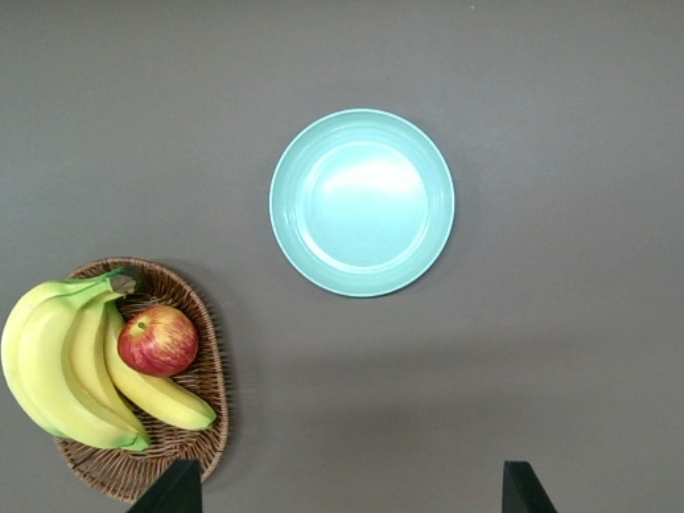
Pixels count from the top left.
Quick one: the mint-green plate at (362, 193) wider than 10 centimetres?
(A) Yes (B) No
(A)
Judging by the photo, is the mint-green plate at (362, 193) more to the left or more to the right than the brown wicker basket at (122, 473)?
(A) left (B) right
(B)
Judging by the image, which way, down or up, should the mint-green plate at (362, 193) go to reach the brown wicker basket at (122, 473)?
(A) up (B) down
(B)
